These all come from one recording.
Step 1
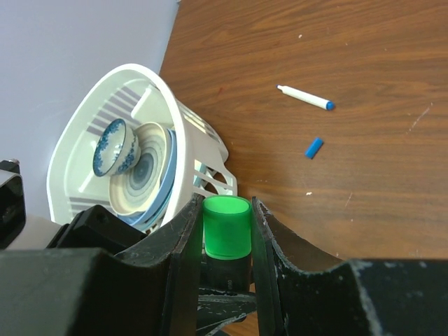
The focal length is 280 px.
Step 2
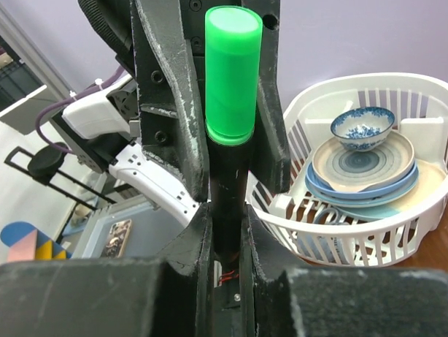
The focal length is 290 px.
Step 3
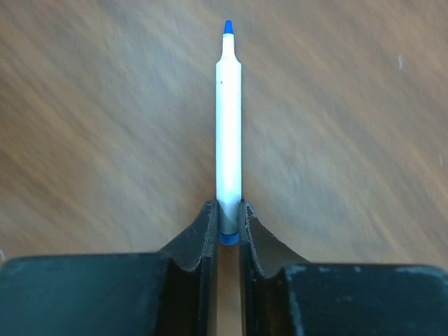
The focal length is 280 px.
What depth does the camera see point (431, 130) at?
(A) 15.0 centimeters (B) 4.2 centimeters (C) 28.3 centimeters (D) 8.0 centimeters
A
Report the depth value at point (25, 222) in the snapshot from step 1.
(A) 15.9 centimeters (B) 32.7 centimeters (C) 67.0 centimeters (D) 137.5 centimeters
A
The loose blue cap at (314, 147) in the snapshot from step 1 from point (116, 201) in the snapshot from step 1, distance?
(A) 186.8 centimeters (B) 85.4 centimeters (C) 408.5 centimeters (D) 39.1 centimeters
D
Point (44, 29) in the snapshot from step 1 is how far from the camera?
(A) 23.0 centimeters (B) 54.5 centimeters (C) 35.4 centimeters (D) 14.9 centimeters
B
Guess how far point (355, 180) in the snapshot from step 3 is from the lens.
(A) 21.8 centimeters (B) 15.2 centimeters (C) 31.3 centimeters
B
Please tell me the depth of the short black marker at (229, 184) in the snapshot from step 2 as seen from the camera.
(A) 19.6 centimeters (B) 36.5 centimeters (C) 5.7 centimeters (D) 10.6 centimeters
D
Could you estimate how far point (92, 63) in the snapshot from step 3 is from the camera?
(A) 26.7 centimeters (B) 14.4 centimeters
B
